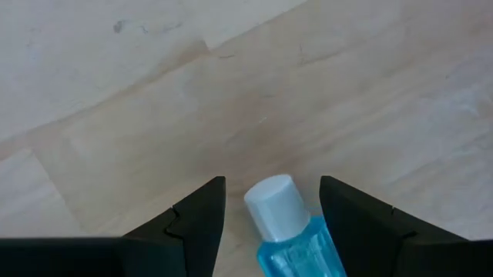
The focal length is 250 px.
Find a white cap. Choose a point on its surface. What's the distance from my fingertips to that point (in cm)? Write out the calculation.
Where the fingertips would meet: at (271, 184), depth: about 11.0 cm
White cap: at (280, 214), depth: about 10.6 cm
Ahead = object depth - fingertip depth = 10.6 - 11.0 = -0.4 cm
Right of the fingertips: about 0.3 cm
Down from the fingertips: about 1.2 cm
Distance = sqrt(ahead^2 + right^2 + down^2) = sqrt((-0.4)^2 + 0.3^2 + 1.2^2) = 1.3 cm
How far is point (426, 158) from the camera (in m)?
0.114
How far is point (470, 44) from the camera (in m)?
0.108
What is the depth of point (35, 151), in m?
0.110
